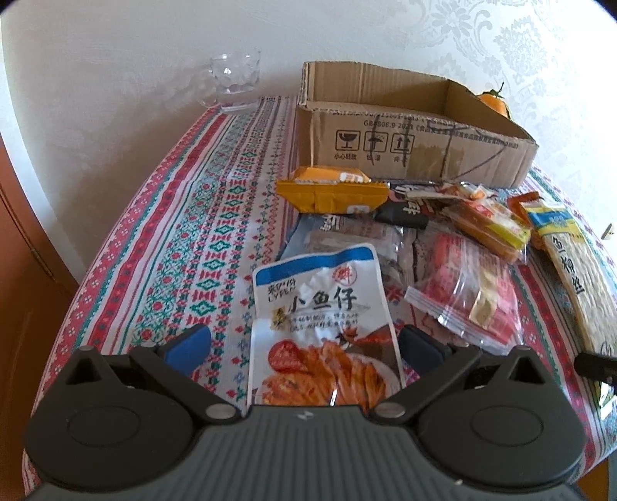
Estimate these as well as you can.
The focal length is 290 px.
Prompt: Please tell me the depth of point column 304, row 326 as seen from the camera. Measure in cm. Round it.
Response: 14 centimeters

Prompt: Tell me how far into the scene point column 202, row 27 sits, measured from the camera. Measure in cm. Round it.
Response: 35 centimeters

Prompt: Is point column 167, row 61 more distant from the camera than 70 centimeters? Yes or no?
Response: no

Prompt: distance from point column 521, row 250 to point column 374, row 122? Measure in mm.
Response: 149 millimeters

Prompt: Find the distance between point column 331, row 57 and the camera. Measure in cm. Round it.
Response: 40 centimeters

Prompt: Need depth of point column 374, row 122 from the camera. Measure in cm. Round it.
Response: 21 centimeters

